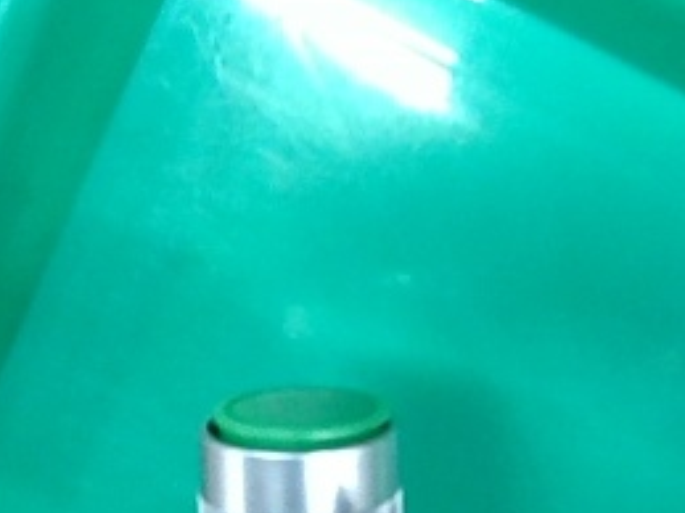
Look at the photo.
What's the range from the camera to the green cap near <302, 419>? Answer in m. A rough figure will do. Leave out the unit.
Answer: 0.14
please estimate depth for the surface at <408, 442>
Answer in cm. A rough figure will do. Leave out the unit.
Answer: 20
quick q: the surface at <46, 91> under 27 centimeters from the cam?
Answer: yes
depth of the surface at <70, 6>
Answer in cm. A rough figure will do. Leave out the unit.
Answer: 18
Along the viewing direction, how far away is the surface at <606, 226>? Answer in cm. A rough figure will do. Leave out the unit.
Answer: 19
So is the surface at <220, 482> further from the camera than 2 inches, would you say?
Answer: yes
